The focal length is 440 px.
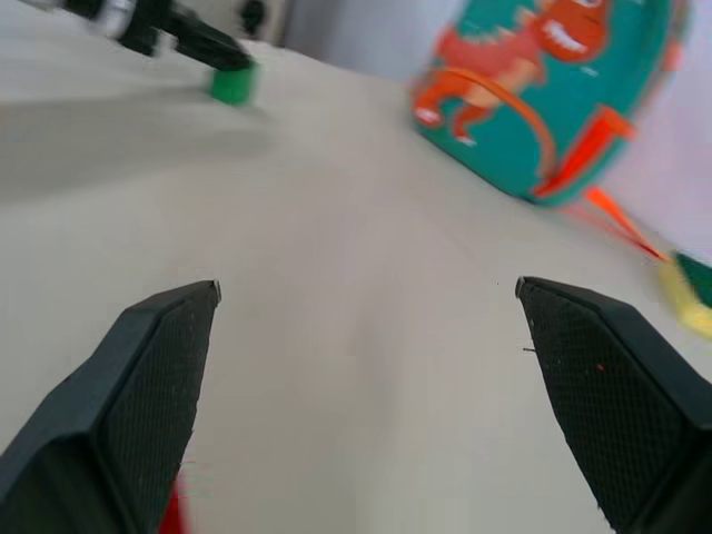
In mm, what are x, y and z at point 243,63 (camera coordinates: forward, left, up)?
(378, 92, 174)

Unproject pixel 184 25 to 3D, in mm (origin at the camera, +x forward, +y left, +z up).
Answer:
(321, 122, 178)

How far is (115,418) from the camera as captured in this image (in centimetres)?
5.8

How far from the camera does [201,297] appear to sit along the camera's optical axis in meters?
0.094

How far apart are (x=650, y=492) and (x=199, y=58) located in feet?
1.277

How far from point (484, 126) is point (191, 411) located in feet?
1.553

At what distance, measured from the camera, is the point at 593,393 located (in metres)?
0.074

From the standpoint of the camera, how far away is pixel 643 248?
1.686ft

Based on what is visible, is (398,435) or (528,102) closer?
(398,435)

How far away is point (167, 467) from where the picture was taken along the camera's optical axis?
7.3cm

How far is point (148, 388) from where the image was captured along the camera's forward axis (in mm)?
67

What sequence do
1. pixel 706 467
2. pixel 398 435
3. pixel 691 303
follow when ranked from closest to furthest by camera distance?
1. pixel 706 467
2. pixel 398 435
3. pixel 691 303

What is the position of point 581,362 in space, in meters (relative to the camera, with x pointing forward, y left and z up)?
(0.078, -0.041, -0.017)

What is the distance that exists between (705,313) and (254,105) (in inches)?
18.22

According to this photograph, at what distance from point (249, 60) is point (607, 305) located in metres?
0.381

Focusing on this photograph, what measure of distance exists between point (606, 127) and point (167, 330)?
1.555 ft

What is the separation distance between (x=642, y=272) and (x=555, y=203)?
11.2 cm

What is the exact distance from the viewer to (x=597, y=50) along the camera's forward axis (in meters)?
0.428

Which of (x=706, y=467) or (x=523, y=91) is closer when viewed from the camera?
(x=706, y=467)

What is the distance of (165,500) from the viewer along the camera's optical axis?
72 mm

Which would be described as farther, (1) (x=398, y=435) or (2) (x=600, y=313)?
(1) (x=398, y=435)

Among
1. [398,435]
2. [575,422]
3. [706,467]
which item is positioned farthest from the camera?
[398,435]

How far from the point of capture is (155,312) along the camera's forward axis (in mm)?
75
